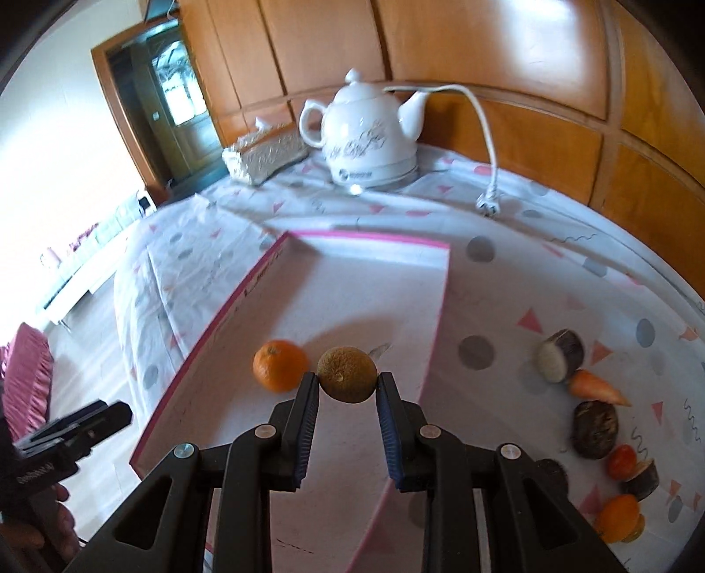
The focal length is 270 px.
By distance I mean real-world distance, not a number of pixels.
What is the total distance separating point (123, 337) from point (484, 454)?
0.452m

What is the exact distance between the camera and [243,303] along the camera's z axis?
0.247m

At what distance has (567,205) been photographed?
24.8 cm

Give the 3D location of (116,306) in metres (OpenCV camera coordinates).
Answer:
(-0.427, -0.002, 0.367)

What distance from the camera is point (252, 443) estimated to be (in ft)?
0.211

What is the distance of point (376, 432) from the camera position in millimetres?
160

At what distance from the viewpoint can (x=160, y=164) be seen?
268.7 centimetres

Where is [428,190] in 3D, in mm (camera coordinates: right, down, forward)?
(116, -165, 345)

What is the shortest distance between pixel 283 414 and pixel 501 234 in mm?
251

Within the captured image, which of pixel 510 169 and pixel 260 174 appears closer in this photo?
pixel 510 169

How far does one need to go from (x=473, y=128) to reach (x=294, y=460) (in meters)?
0.442

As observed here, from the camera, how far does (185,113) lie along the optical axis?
2.573m

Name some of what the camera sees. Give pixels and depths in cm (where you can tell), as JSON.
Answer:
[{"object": "brown kiwi", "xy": [347, 374], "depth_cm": 10.6}, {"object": "carrot", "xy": [596, 388]}]

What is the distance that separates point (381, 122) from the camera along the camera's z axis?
0.295 metres

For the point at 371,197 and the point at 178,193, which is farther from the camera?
the point at 178,193

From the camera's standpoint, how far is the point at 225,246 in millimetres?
357

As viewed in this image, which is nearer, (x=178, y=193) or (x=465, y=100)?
(x=465, y=100)
